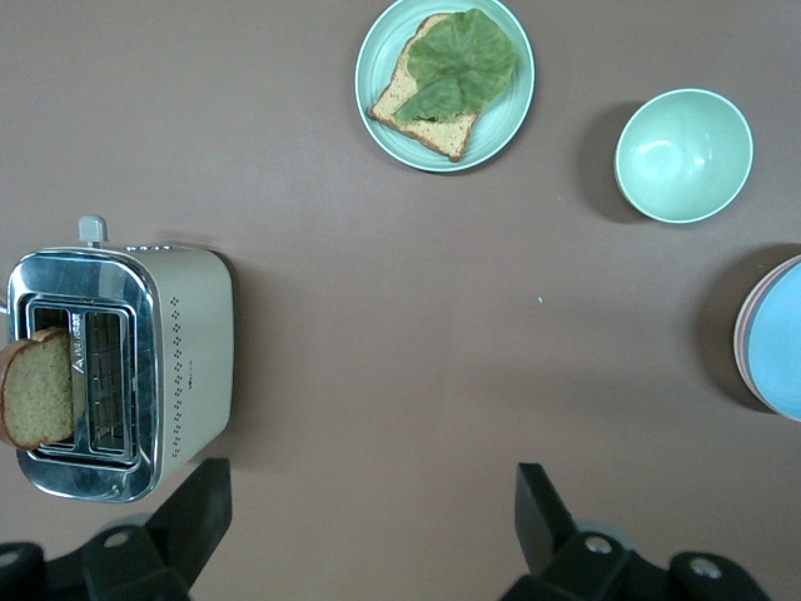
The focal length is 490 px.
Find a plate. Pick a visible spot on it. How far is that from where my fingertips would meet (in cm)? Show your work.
Where the fingertips would meet: pixel (374, 489), depth ≈ 16.4 cm
Plate: pixel (498, 122), depth ≈ 54.6 cm
Forward = object depth − fingertip depth = 54.6 − 16.4 = 38.2 cm
Right of the fingertips ≈ 11.7 cm
Down from the fingertips ≈ -27.0 cm
Total distance = √(forward² + right² + down²) = √(38.2² + 11.7² + (-27.0)²) = 48.2 cm
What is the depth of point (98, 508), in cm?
66.6
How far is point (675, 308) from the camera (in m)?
0.565
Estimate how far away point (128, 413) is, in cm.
46.0
